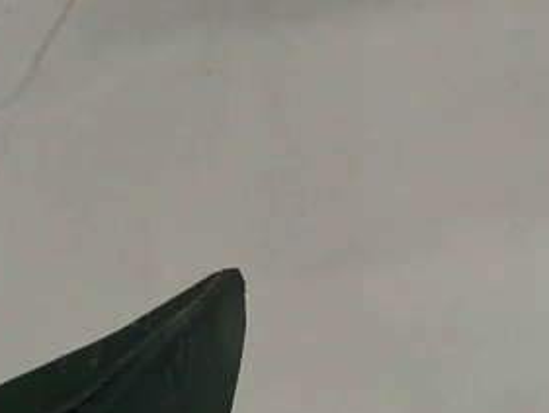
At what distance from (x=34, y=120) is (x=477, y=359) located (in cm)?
18.4

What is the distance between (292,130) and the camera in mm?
253

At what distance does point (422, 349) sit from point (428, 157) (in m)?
0.086

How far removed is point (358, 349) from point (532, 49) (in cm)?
13.5

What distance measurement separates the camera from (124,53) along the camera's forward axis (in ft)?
0.800

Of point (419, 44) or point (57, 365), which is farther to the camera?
point (419, 44)

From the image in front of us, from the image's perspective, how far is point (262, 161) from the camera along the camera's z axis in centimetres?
26.0

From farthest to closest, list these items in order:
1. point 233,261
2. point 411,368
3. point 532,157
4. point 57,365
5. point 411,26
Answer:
point 411,368, point 233,261, point 532,157, point 411,26, point 57,365

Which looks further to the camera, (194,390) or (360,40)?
(360,40)

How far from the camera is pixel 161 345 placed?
108 mm

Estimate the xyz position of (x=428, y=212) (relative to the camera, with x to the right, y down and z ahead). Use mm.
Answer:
(54, 2, 267)

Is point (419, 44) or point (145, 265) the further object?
point (145, 265)

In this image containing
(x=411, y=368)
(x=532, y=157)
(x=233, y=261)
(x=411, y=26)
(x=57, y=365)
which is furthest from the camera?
(x=411, y=368)

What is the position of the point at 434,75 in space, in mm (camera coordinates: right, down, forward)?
(51, -42, 239)

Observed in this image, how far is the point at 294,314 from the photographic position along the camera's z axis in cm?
29.4

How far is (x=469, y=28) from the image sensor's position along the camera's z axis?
0.230 meters

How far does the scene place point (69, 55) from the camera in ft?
0.807

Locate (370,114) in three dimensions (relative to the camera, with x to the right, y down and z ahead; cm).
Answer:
(3.1, -3.0, 24.8)

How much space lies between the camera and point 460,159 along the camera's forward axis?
0.254 meters

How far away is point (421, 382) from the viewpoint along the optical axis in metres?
0.310

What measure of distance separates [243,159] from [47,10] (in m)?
0.072

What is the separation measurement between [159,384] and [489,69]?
0.168 metres

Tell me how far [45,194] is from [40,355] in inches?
2.86
